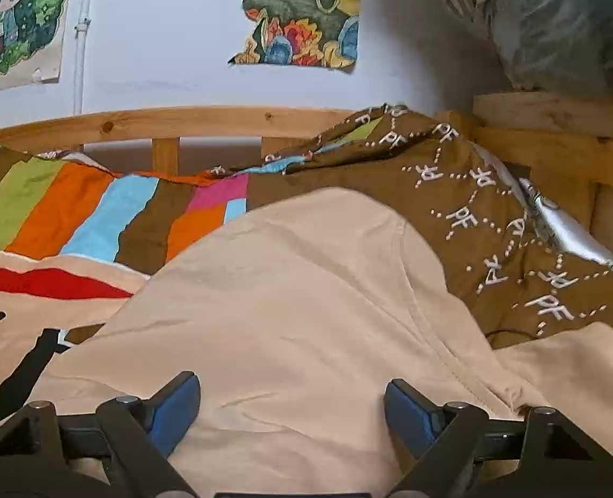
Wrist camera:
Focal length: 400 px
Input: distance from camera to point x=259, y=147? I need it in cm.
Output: Point x=259, y=147 sits about 69.2 centimeters away.
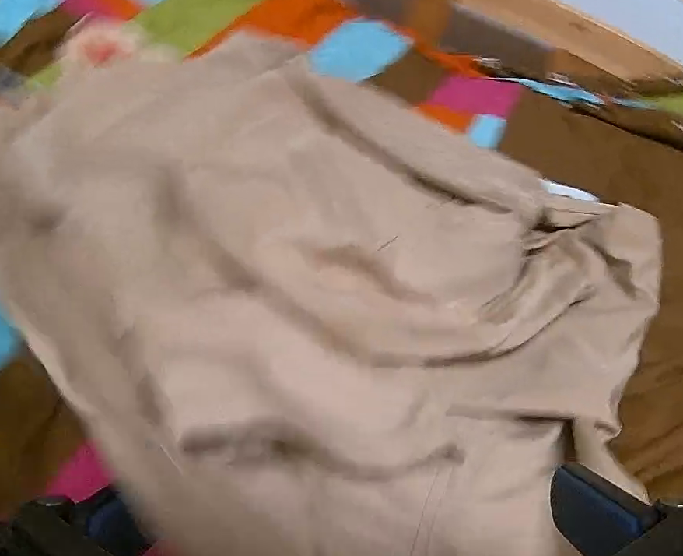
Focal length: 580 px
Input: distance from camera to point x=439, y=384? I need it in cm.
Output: Point x=439, y=384 sits about 31.0 centimeters away.
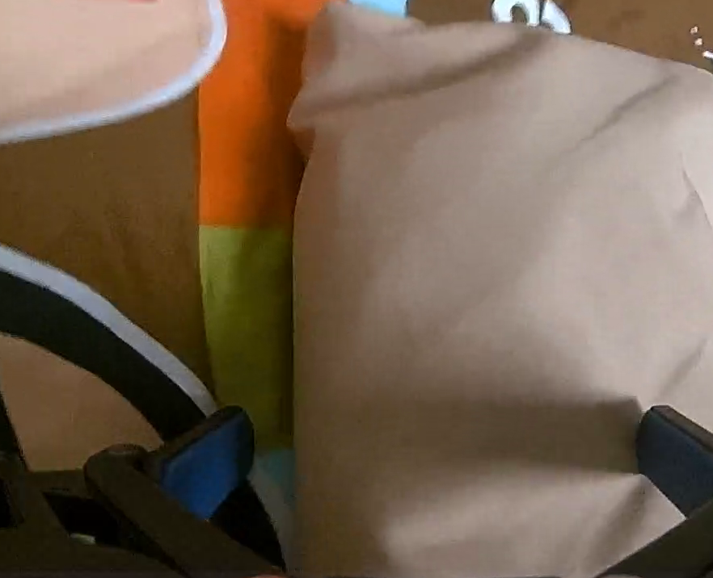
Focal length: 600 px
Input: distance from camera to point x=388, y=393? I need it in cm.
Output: Point x=388, y=393 sits about 13.3 centimeters away.
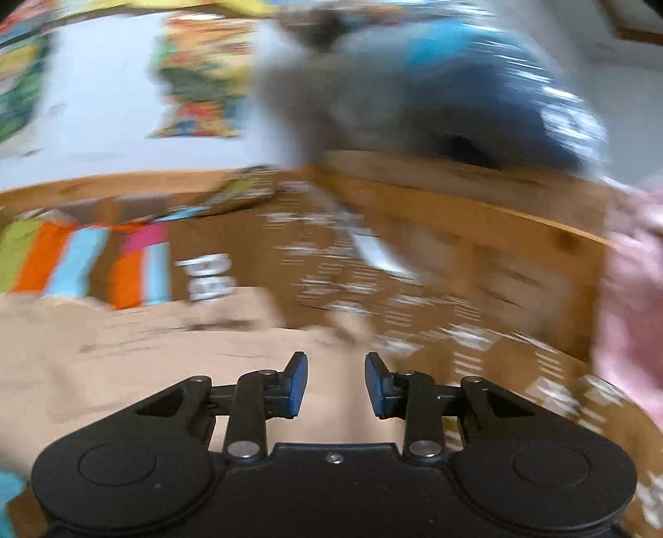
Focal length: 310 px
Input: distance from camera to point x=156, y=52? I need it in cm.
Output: Point x=156, y=52 sits about 53.1 centimeters away.
